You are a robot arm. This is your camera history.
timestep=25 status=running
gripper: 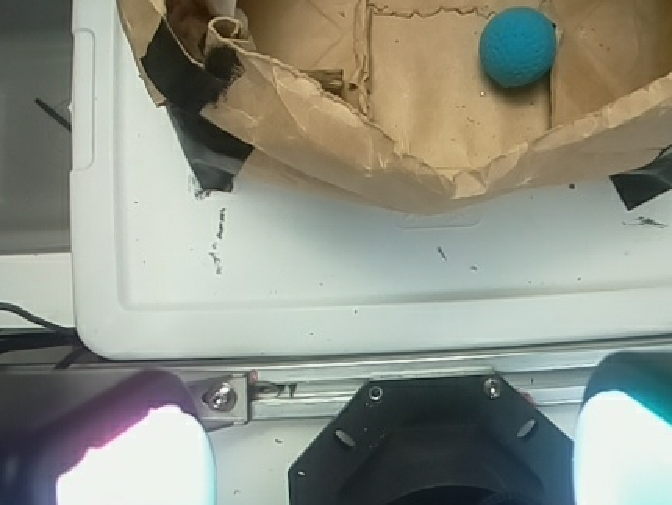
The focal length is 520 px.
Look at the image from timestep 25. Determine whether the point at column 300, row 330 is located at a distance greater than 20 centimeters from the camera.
Yes.
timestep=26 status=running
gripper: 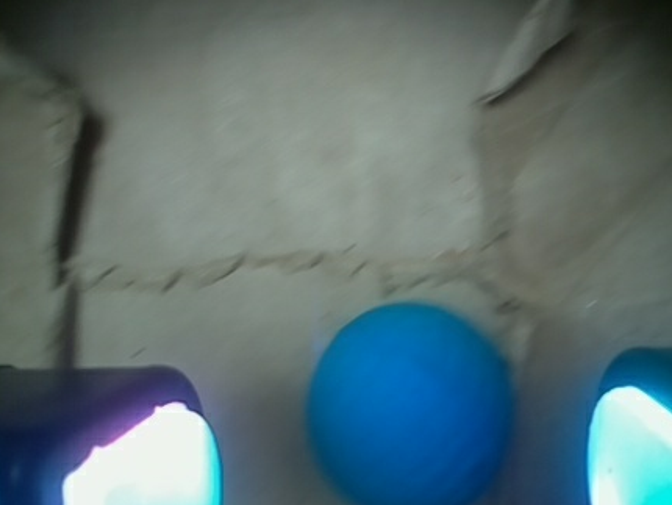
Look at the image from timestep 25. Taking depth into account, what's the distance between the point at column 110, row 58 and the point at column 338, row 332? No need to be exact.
21 centimeters.
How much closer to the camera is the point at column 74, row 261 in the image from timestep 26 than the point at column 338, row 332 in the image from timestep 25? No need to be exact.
16 centimeters.
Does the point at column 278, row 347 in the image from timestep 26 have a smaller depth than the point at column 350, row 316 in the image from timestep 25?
Yes.
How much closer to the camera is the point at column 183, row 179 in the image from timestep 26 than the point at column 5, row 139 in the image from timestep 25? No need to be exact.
20 centimeters.
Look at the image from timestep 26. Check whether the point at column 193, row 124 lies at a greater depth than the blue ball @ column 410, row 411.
Yes.
